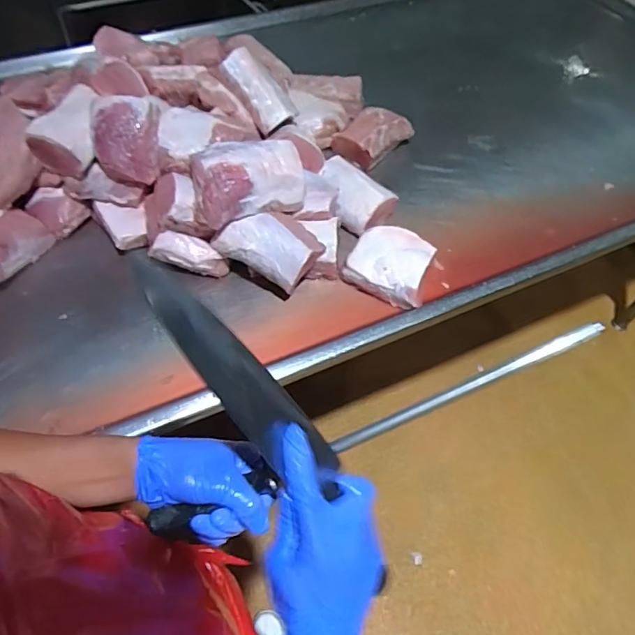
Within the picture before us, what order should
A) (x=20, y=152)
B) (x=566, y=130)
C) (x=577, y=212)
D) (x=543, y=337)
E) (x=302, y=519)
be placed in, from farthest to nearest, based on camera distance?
(x=543, y=337), (x=566, y=130), (x=577, y=212), (x=20, y=152), (x=302, y=519)

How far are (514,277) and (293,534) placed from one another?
708mm

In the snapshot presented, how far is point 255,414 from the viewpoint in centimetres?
35.4

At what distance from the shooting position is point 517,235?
1022mm

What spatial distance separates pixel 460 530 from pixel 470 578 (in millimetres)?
131

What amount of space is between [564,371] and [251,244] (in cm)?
139.7

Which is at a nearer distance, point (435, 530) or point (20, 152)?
point (20, 152)

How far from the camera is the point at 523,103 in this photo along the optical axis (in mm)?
1288

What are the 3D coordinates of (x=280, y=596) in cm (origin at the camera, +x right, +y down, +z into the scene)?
(-2.8, 21.3, 37.1)

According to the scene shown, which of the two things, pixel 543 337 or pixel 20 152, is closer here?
pixel 20 152

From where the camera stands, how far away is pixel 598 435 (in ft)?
5.388

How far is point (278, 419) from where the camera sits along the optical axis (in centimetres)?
36.7

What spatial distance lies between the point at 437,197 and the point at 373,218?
0.737 ft

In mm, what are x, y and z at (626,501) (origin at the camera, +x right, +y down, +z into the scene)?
(975, 581, 1543)

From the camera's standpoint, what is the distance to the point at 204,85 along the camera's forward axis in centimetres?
98.7

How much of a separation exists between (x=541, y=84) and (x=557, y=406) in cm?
103.2

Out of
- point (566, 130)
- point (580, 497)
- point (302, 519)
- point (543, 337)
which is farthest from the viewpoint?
point (543, 337)

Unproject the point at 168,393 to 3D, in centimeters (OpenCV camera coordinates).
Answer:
(-23.8, 12.2, 78.2)

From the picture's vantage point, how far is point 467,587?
4.609ft

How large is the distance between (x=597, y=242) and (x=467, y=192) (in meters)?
0.288

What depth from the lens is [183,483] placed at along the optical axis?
15.66 inches

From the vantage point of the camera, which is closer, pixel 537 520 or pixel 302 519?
pixel 302 519

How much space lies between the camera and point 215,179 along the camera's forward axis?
2.623ft
